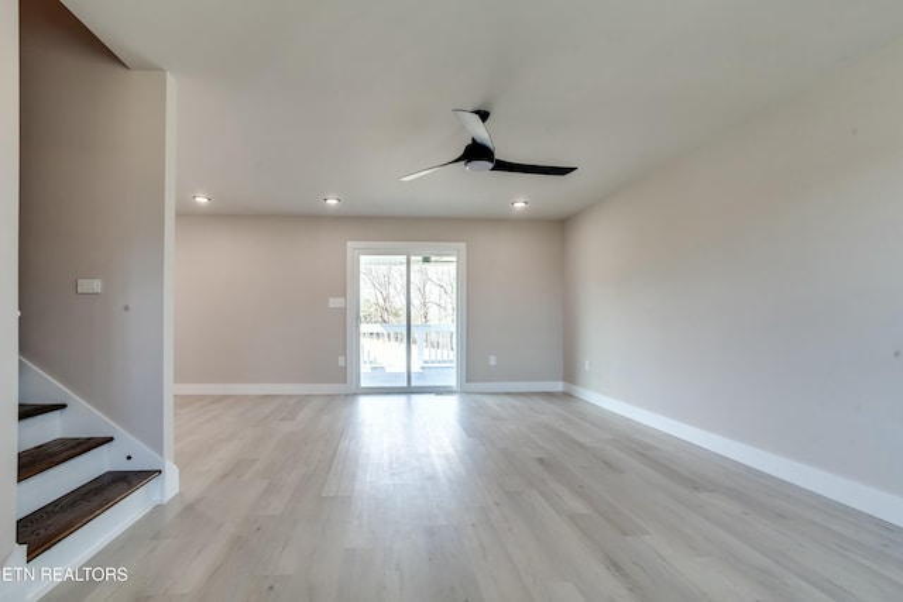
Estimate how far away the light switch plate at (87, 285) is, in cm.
220.1
